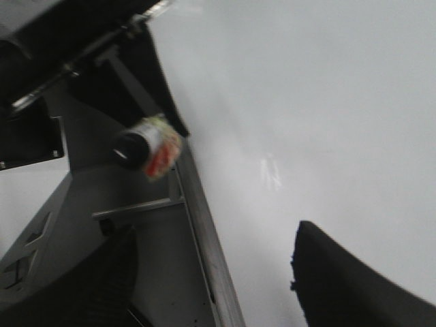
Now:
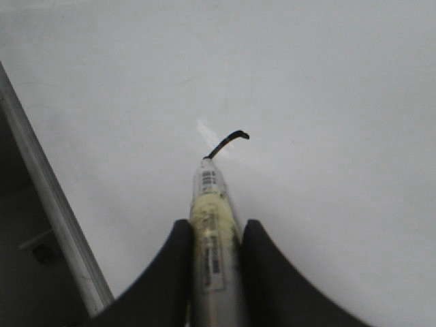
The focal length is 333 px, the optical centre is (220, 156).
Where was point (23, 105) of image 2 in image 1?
[188, 128]
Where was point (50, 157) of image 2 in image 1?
[203, 172]
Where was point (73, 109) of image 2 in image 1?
[229, 144]
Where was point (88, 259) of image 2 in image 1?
[219, 254]
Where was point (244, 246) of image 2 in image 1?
on the gripper
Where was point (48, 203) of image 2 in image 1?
[196, 205]
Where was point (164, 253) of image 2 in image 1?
on the gripper
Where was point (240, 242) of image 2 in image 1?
on the gripper
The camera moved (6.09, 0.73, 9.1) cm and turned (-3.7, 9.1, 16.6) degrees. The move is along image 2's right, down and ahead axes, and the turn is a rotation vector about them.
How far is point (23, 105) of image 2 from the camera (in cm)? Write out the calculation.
Same point in image 1: (188, 128)
Lens distortion: small
Corrected for the turn = (188, 128) rotated by (3.7, -9.1, -16.6) degrees = (123, 124)
Shift in x = 123 - 23 = 100 px
Pixels from centre = 123 - 220 = -97 px
Depth = (focal length * move right - pixels from centre * move ahead) / shift = (333 * 6.09 - (-97) * 9.1) / 100 = (2027.97 - (-882.7)) / 100 = 2910.67 / 100 = 29.1 cm
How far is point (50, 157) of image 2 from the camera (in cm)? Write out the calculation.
Same point in image 1: (203, 172)
Lens distortion: small
Corrected for the turn = (203, 172) rotated by (3.7, -9.1, -16.6) degrees = (152, 163)
Shift in x = 152 - 50 = 102 px
Pixels from centre = 152 - 220 = -68 px
Depth = (focal length * move right - pixels from centre * move ahead) / shift = (333 * 6.09 - (-68) * 9.1) / 102 = (2027.97 - (-618.8)) / 102 = 2646.77 / 102 = 25.9 cm
